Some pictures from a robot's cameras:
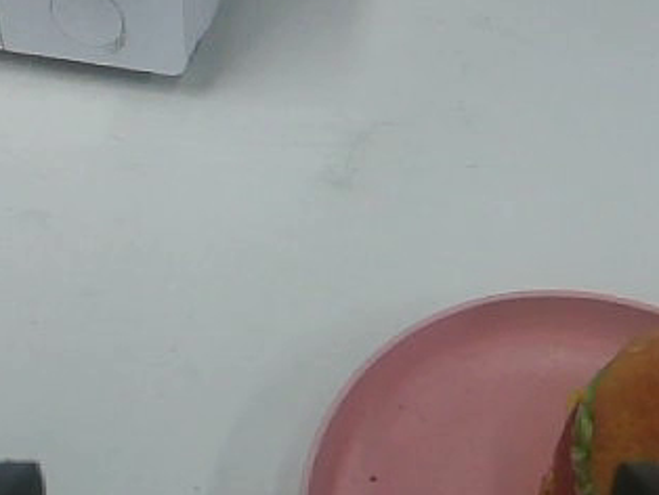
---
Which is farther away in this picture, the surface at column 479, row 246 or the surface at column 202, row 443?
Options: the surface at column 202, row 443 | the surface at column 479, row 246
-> the surface at column 479, row 246
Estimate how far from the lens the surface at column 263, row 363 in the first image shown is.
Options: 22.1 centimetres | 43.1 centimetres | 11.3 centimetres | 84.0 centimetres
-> 43.1 centimetres
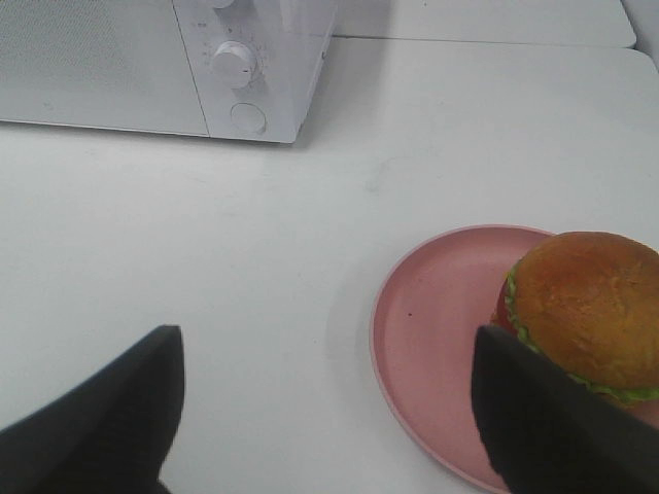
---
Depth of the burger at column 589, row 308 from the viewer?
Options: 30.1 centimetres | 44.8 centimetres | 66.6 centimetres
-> 30.1 centimetres
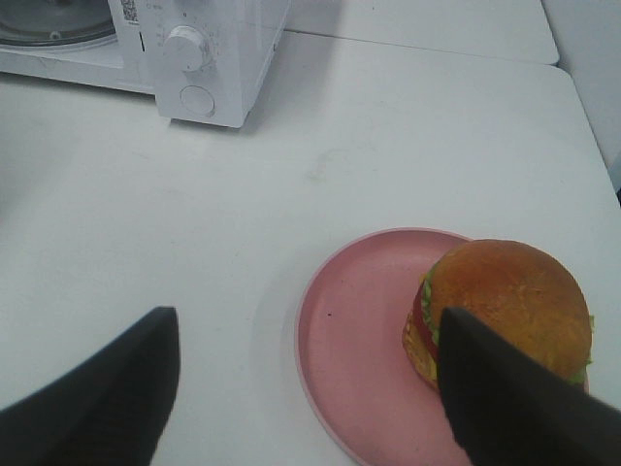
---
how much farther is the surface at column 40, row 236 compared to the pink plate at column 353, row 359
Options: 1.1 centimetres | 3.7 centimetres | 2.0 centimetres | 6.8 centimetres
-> 6.8 centimetres
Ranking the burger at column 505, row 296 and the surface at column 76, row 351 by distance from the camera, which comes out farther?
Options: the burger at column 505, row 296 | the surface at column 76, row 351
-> the surface at column 76, row 351
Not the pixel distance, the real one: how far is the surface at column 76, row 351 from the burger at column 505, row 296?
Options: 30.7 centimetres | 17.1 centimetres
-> 30.7 centimetres
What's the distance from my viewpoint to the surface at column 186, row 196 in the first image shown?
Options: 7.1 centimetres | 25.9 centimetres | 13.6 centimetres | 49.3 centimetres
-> 49.3 centimetres
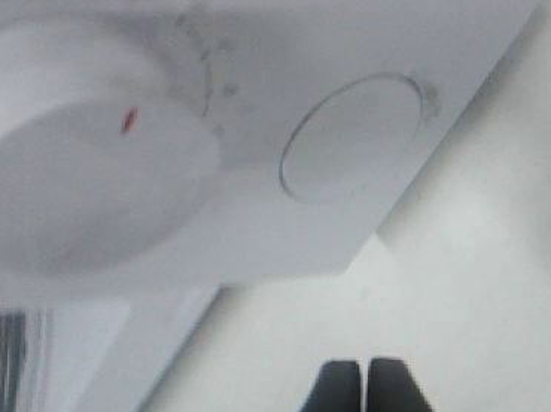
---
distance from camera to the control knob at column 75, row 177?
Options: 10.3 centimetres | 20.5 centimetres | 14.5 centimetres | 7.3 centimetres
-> 10.3 centimetres
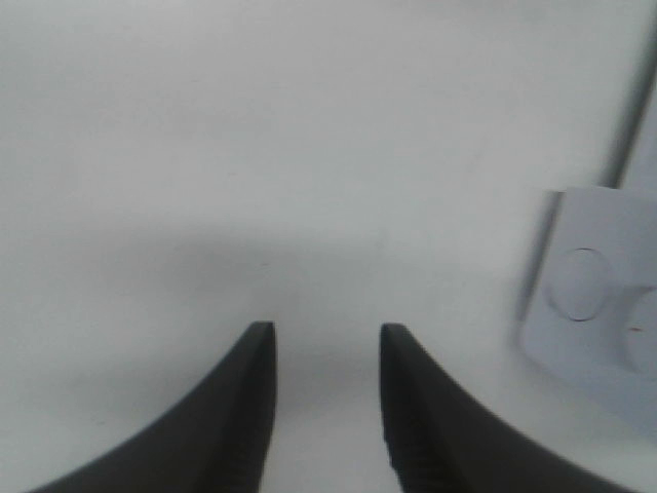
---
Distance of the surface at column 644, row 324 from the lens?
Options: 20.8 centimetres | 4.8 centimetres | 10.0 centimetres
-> 20.8 centimetres
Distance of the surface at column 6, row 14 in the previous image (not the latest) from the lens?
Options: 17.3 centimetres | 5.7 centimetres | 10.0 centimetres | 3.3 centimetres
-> 10.0 centimetres
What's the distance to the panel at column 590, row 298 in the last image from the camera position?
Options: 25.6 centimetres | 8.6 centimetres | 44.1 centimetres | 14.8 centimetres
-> 25.6 centimetres
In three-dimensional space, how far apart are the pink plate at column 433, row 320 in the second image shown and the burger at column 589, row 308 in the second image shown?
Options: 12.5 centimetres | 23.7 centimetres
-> 12.5 centimetres
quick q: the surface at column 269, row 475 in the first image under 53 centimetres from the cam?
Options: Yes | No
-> Yes
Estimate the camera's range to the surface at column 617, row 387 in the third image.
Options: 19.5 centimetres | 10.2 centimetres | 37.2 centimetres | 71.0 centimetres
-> 37.2 centimetres
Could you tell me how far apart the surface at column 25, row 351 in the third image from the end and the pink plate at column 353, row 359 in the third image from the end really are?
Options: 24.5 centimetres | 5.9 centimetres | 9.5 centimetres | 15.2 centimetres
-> 24.5 centimetres
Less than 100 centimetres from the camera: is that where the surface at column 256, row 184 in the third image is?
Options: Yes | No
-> Yes
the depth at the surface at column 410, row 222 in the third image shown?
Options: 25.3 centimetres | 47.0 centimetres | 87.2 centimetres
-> 47.0 centimetres
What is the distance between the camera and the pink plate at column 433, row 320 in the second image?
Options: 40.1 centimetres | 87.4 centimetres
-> 40.1 centimetres
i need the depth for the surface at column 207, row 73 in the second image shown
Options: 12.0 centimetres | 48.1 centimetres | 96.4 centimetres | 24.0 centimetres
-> 48.1 centimetres
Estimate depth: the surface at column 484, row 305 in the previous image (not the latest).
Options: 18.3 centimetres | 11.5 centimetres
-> 18.3 centimetres
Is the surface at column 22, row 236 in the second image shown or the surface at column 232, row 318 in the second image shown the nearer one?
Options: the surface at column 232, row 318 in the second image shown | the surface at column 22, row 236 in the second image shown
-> the surface at column 232, row 318 in the second image shown
